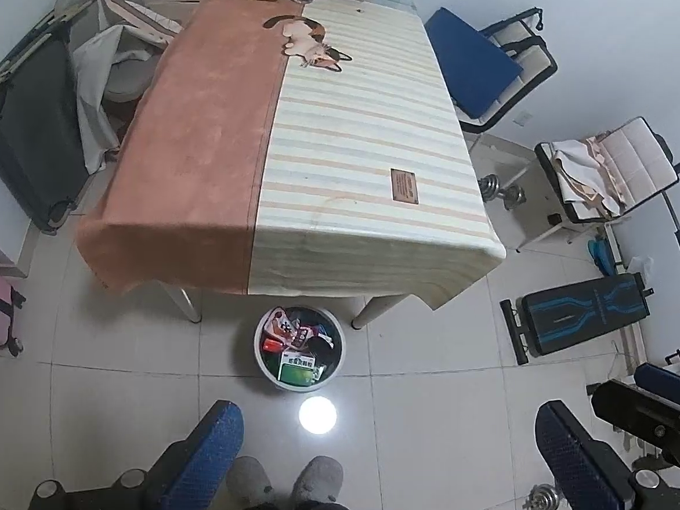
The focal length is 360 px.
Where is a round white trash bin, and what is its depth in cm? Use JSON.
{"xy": [268, 365], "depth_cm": 88.1}
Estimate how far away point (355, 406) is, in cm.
118.8
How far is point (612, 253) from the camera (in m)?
2.03
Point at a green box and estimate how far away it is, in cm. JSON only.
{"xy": [301, 372], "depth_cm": 89.3}
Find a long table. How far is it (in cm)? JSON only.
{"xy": [326, 154], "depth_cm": 59.0}
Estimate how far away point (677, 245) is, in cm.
164.3
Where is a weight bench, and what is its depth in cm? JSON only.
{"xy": [576, 317], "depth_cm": 159.6}
